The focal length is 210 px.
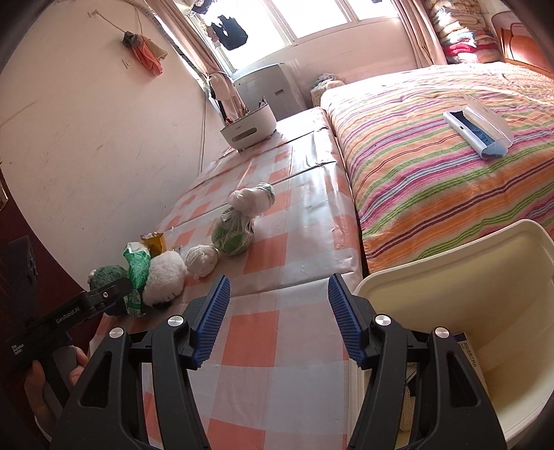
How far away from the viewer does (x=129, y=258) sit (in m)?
0.267

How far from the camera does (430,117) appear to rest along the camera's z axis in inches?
11.95

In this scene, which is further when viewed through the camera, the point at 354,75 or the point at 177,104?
the point at 354,75

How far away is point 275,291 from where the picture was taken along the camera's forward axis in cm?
20.7

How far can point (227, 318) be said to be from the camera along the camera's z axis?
8.15 inches

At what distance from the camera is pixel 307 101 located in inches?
84.13

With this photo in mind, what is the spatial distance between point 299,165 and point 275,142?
0.900 ft

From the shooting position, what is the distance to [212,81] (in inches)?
51.90

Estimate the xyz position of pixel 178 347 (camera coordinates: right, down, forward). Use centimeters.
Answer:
(-3.7, 4.4, 6.3)

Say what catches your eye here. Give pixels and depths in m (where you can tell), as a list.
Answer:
- cream bin [485,270]
- tissue wad [203,260]: 0.267 m
- blue-and-white case [478,132]
- striped bed [433,156]: 0.226 m

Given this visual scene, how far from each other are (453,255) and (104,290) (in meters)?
0.305

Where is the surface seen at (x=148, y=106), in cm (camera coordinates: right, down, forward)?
(-69.6, -65.2, 85.2)

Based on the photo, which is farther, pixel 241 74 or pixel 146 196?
pixel 241 74

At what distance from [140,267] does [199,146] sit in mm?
1128

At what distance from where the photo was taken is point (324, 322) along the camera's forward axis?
0.157 meters

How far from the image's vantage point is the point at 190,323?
3.00 inches

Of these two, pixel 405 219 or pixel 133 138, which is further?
pixel 133 138

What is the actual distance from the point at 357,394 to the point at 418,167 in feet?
0.858
